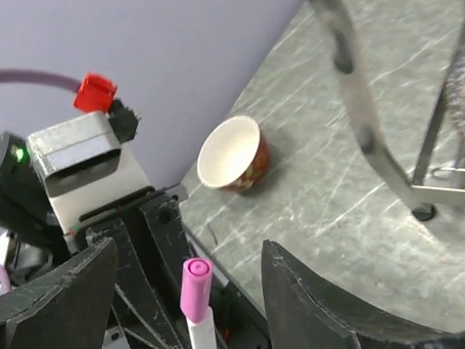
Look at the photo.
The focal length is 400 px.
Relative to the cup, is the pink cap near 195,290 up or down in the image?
down
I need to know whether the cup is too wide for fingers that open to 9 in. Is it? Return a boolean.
False
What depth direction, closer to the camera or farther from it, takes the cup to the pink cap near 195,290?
closer
